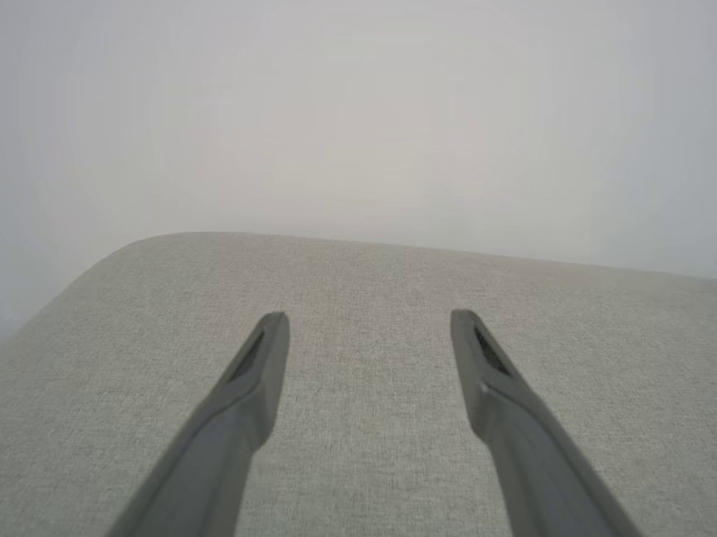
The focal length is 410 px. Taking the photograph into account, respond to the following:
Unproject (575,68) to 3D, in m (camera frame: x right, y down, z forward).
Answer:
(0.282, -0.263, 0.506)

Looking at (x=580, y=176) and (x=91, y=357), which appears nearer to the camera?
(x=91, y=357)

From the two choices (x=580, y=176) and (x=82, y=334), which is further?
(x=580, y=176)

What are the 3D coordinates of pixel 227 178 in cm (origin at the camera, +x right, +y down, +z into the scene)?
(-19.3, -13.2, 59.3)

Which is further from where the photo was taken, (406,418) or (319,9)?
(319,9)

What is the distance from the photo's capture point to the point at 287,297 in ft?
1.165

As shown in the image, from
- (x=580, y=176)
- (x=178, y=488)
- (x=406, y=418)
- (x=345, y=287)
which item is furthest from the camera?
(x=580, y=176)

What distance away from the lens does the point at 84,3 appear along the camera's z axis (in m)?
0.464

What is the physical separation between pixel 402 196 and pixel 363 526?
47.1 cm

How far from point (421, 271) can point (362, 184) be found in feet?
0.793

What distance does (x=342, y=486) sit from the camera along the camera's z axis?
218mm

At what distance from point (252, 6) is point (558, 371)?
1.664 feet

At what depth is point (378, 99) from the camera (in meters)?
0.534

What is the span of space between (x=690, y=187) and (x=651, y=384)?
0.488 meters

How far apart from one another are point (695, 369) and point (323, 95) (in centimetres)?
49.1

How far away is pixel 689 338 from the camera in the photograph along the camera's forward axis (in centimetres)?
31.5

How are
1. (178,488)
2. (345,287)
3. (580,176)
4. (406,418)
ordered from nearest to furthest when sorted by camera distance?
(178,488)
(406,418)
(345,287)
(580,176)

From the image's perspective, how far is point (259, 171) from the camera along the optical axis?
587mm

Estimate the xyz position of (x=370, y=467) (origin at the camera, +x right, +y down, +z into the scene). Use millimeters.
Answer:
(6, 110, 228)

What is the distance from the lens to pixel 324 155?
0.574 meters

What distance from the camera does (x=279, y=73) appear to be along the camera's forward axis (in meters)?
0.518

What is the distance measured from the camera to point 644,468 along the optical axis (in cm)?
22.8

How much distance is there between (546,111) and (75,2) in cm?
60.3
